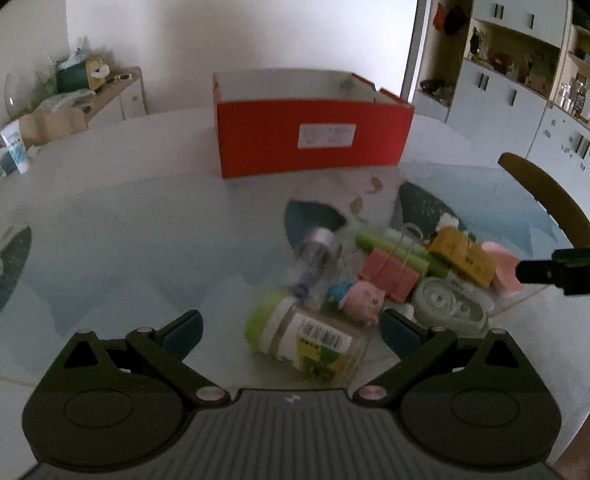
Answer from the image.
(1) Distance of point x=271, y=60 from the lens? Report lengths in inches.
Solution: approx. 39.5 in
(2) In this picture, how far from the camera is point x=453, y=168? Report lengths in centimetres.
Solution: approx. 42.9 cm
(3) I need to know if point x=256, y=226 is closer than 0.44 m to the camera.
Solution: yes
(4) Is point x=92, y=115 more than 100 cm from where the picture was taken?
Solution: no
